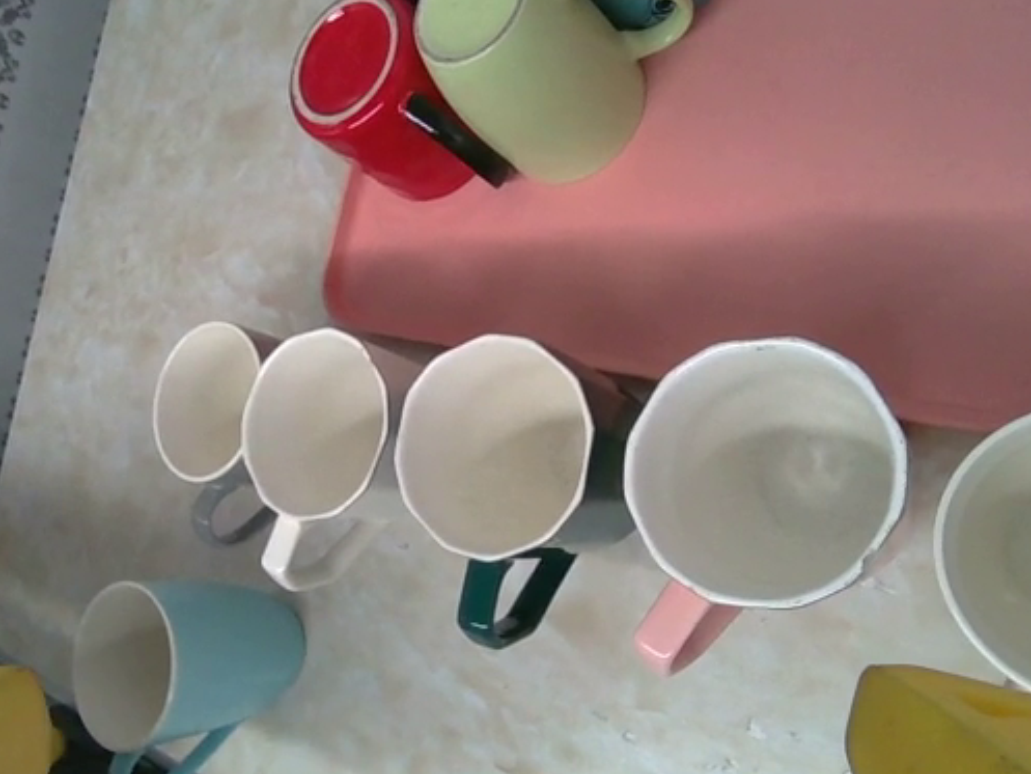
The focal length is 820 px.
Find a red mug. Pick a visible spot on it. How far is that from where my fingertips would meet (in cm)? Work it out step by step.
Where the fingertips would meet: at (449, 707), depth ~ 9.3 cm
Red mug: at (364, 94), depth ~ 39.9 cm
Forward = object depth - fingertip depth = 39.9 - 9.3 = 30.6 cm
Right of the fingertips ~ -4.0 cm
Down from the fingertips ~ -18.5 cm
Total distance = sqrt(forward**2 + right**2 + down**2) = sqrt(30.6**2 + (-4.0)**2 + (-18.5)**2) = 36.0 cm
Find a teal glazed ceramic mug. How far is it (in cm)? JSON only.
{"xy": [515, 432], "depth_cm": 34.0}
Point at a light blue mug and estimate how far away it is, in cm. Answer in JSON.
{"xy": [179, 658], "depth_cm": 39.1}
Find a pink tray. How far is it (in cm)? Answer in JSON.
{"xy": [861, 171], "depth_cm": 34.7}
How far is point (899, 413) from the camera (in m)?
0.324
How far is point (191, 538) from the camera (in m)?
0.549
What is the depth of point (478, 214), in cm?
45.5
